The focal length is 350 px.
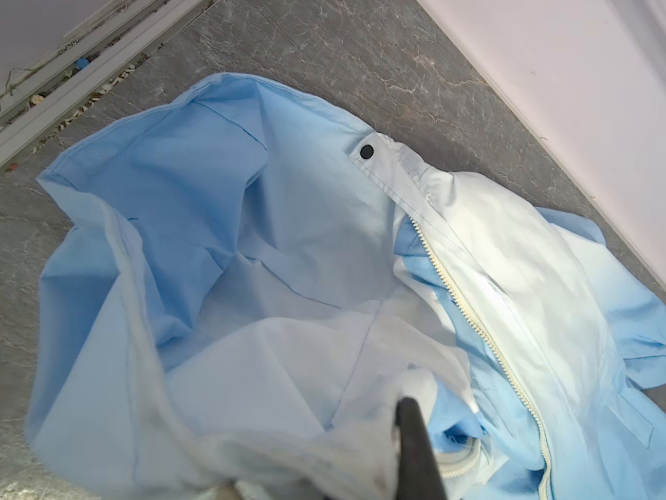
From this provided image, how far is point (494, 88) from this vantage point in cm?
51.5

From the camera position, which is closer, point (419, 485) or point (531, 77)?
point (419, 485)

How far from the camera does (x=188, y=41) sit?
1.102 feet

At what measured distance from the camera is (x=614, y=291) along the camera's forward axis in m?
0.49

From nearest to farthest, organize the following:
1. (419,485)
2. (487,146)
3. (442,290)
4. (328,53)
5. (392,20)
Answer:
(419,485), (442,290), (328,53), (392,20), (487,146)

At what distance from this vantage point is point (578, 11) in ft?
1.28

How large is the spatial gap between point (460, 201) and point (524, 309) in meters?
0.12

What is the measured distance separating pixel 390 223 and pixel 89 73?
12.14 inches

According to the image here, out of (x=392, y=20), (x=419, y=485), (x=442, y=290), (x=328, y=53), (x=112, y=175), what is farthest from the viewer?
(x=392, y=20)

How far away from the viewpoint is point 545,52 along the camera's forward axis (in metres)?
0.45

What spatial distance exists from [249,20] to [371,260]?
26.6cm

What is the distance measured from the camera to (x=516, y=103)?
0.52 meters

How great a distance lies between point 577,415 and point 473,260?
8.18 inches

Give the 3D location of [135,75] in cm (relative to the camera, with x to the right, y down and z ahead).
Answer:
(-16.8, -14.2, 31.5)

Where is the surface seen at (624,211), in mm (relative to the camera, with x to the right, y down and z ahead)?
(537, -66, 569)

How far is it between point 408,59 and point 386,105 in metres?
0.08

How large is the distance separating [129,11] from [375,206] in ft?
1.01

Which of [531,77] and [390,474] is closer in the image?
[390,474]

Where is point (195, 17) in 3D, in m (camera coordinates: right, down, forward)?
(-0.132, -0.213, 0.344)

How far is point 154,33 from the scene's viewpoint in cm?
34.3

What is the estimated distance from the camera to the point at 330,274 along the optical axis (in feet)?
1.07

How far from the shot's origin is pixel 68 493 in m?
0.27
